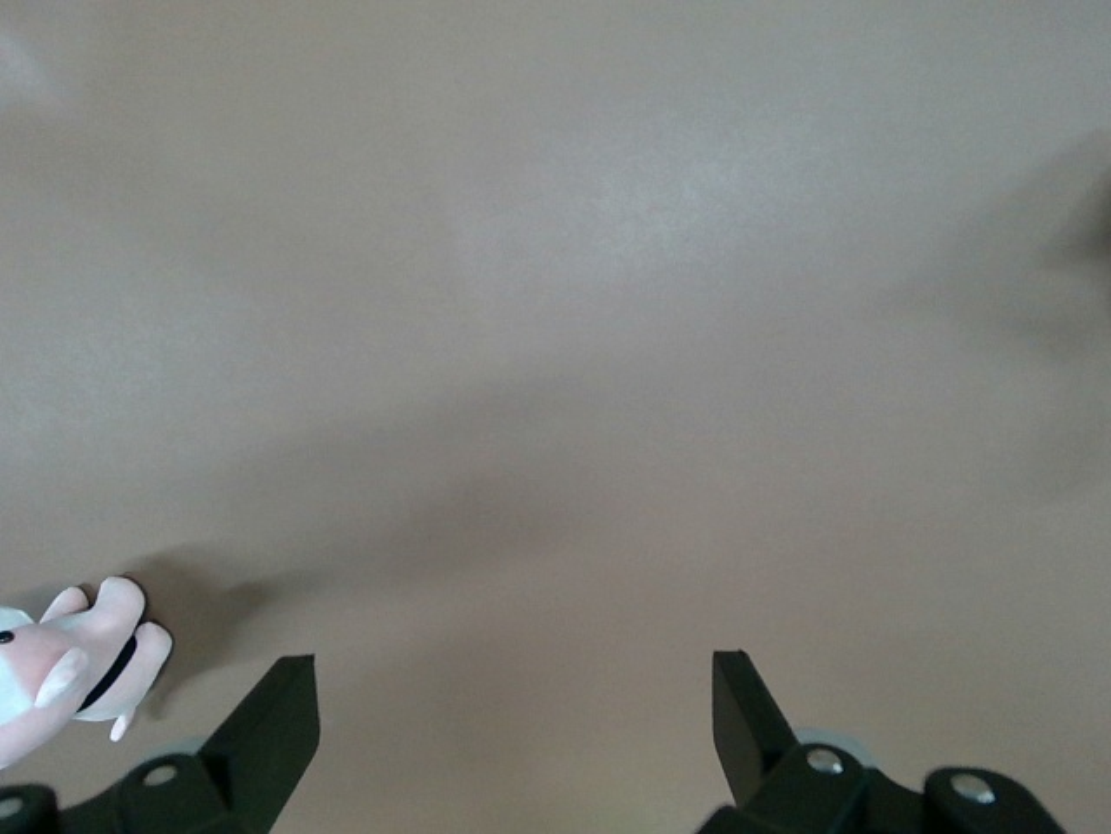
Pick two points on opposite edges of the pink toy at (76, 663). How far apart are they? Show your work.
Actual span ≈ 11.6 cm
Edges: (60, 594), (90, 720)
Span in the image = √((90 − 60)² + (720 − 594)²) = 130 px
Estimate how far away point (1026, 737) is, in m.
0.631
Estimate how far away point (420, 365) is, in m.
0.576
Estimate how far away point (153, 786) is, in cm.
10.0
